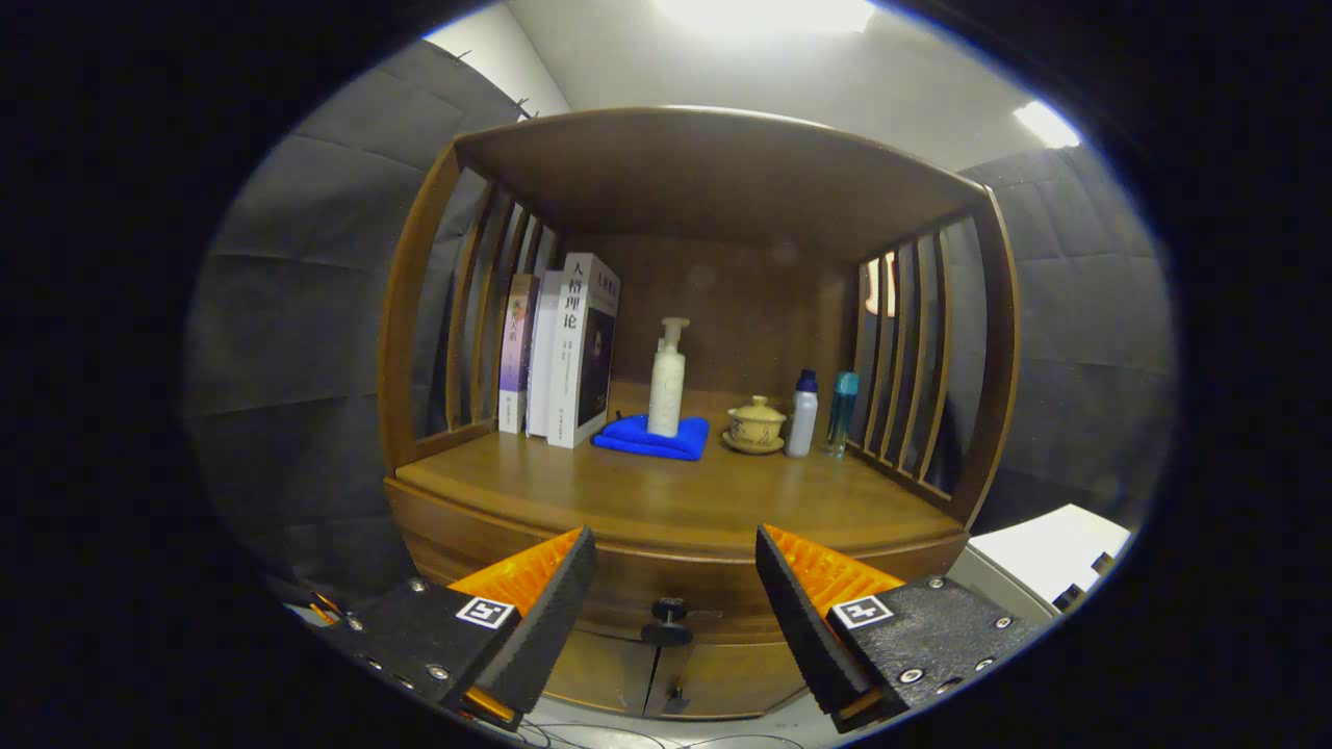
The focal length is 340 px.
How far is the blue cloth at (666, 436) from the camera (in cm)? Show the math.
Actual span ≈ 13.5 cm
Opposite edges: (601, 433), (706, 439)
Apparent span = √((706 - 601)² + (439 - 433)²) = 105 px
Depth = focal length · actual span / apparent span = 340 · 13.5 / 105 = 43.7 cm
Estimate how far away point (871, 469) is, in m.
0.389
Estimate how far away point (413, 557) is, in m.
0.217
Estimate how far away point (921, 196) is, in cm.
22.6
